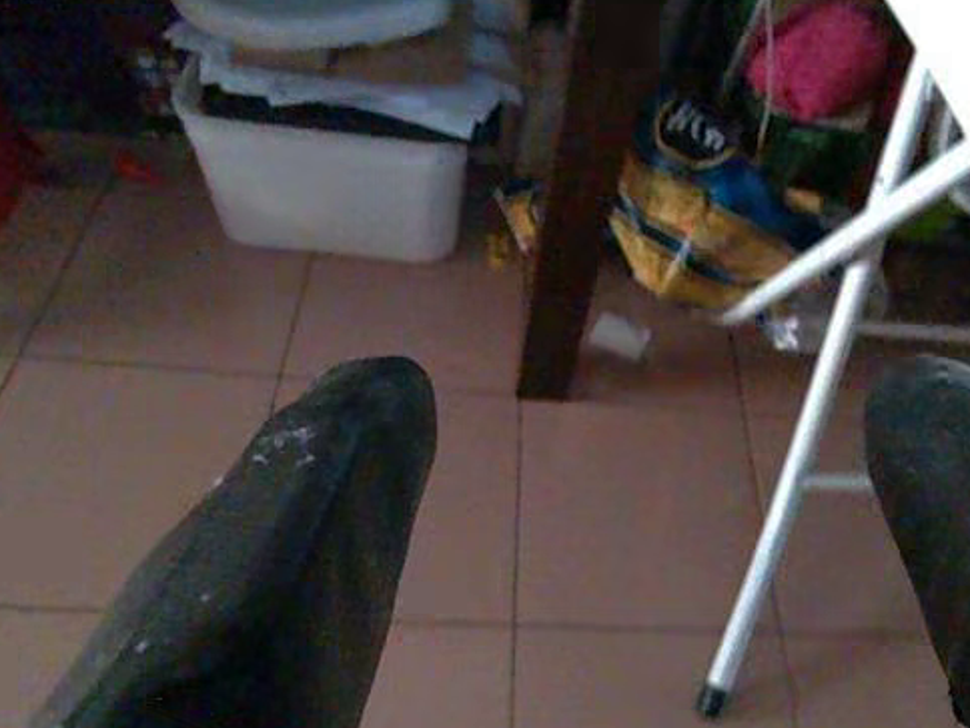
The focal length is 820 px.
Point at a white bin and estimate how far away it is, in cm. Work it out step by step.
Position in the image: (289, 187)
Edge pixels: (193, 143), (457, 226)
Span in the image = √((457 − 193)² + (226 − 143)²) = 277 px
Real span ≈ 29.9 cm
Depth = focal length × real span / span in the image = 820 × 29.9 / 277 = 88.5 cm
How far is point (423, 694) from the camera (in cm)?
76.2
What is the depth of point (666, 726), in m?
0.781
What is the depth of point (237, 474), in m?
0.070
